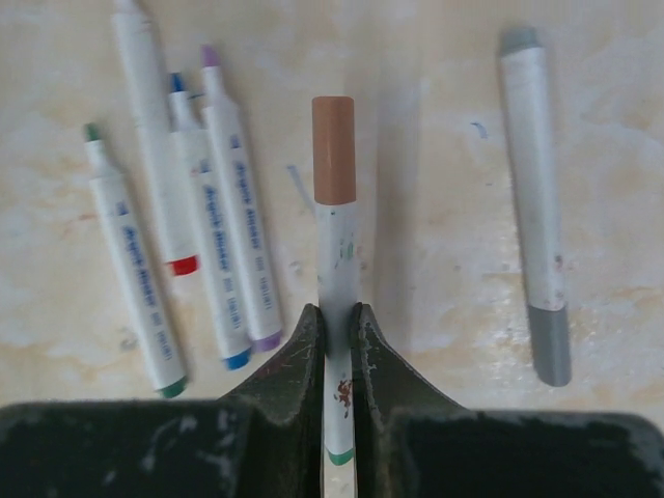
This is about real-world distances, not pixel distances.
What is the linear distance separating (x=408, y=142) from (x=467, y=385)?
0.316ft

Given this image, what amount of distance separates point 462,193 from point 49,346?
18.7 centimetres

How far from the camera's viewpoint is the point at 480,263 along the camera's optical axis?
16.2 centimetres

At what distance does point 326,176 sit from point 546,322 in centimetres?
9.1

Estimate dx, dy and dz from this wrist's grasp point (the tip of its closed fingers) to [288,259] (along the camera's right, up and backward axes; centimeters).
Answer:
(-2.0, 1.7, -2.5)

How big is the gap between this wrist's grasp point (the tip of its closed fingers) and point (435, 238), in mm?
45

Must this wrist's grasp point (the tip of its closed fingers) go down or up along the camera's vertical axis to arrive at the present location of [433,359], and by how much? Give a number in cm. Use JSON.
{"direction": "down", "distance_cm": 2.2}

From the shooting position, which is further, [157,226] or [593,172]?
[157,226]

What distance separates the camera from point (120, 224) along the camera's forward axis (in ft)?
0.59

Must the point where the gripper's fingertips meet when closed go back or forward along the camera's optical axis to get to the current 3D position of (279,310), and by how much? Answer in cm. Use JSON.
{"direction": "forward", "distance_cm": 3.0}

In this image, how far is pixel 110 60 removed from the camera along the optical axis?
168 millimetres

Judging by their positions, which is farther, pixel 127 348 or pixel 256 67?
pixel 127 348

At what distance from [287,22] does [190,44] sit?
3.6 cm

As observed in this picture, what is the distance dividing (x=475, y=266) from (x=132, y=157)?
0.447 ft

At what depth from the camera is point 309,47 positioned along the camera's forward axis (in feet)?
0.51

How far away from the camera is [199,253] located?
0.563ft

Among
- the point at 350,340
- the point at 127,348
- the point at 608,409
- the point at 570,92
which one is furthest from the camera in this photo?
the point at 127,348

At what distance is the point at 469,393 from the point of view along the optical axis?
17.4cm

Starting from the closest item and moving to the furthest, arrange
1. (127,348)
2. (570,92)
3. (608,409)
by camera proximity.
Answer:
(570,92)
(608,409)
(127,348)

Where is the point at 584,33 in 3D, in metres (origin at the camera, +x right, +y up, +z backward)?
(0.081, 0.069, -0.139)

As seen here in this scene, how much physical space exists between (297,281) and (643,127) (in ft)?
0.43

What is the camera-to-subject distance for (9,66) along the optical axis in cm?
17.5

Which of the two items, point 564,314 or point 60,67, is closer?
point 564,314

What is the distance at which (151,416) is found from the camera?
0.114 feet

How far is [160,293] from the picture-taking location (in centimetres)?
18.7

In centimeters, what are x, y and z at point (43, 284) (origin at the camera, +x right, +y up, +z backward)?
(-12.3, -1.5, -19.5)

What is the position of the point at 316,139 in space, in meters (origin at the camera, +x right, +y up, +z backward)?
(-0.004, 0.031, -0.129)
